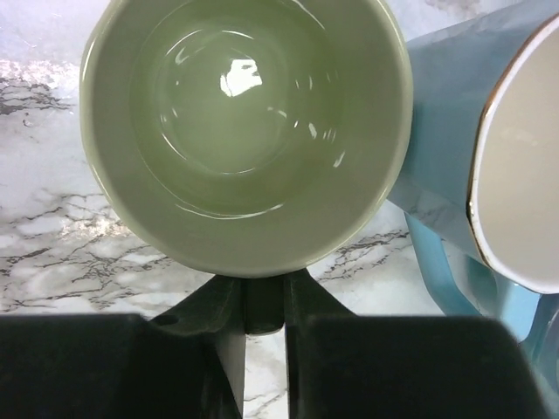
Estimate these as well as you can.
**Question:** On a mirror-reversed display of this view, which side of the blue mug at 476,188 would the pale green mug at 245,122 show up on, right or left?
**Answer:** right

**Question:** Someone behind the camera has a finger on the pale green mug at 245,122. Should I tell them to slide it left or right to reach the blue mug at 476,188?
**Answer:** right

